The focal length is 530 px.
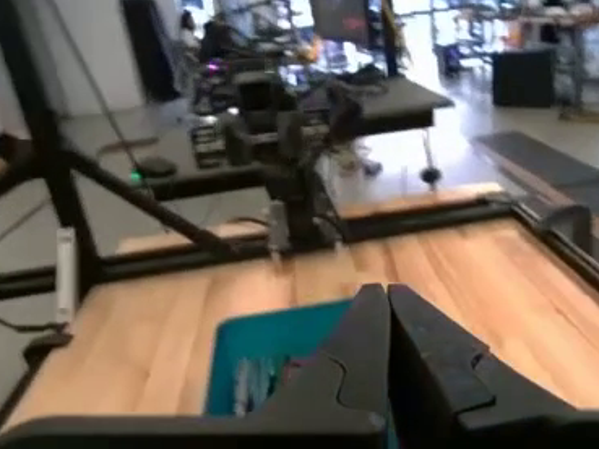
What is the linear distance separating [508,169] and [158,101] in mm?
3919

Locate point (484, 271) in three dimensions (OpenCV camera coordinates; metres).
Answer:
(0.270, 0.068, 0.748)

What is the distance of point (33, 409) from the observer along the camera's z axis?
62.4 centimetres

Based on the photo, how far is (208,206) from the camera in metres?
1.18

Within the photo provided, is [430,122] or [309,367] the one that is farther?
[430,122]

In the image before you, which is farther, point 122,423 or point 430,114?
point 430,114

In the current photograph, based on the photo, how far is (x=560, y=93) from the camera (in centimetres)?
493.3

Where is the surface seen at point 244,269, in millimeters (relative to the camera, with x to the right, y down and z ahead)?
(-88, 74, 872)

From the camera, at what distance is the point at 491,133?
172.51 inches

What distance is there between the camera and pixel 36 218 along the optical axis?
161.97 inches

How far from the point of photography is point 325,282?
0.79m

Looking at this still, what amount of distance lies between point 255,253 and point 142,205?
199 mm

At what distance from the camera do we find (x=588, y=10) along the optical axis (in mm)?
4613

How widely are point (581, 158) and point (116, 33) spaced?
4707 mm

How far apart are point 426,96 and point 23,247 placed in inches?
124.96

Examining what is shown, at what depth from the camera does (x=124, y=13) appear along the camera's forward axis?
5570 mm

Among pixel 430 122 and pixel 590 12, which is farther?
pixel 590 12
